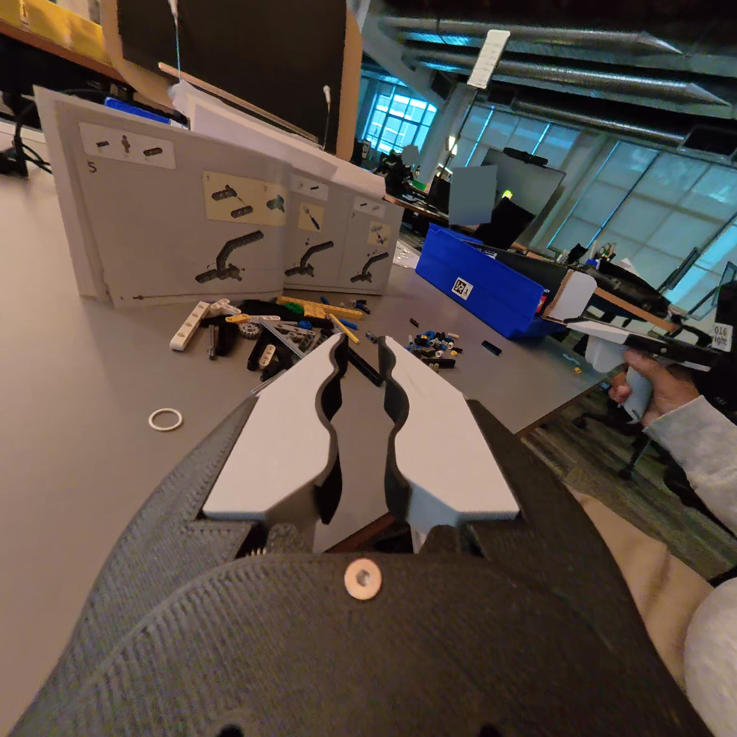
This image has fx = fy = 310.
* **depth to the spot at pixel (387, 178):** 2465 mm
* **the grey table located at (80, 359) camera depth:** 188 mm
* **the spot at pixel (342, 496) to the grey table located at (80, 359) dist:** 180 mm
* **camera-to-spot at pixel (197, 572) distance:** 54 mm
* **the spot at pixel (663, 331) vs the spot at pixel (667, 360) closest:** the spot at pixel (667, 360)
